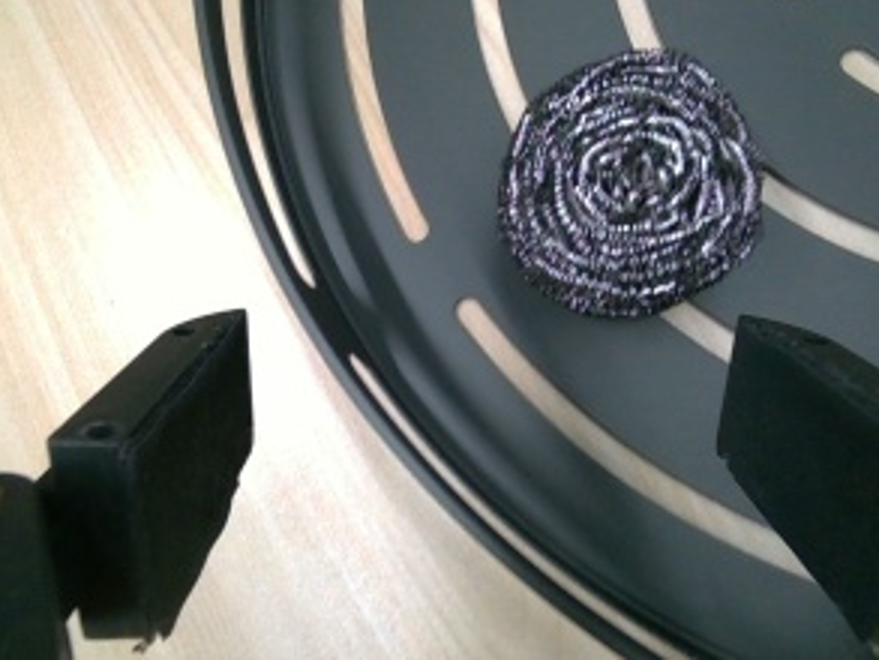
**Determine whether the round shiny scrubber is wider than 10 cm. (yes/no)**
no

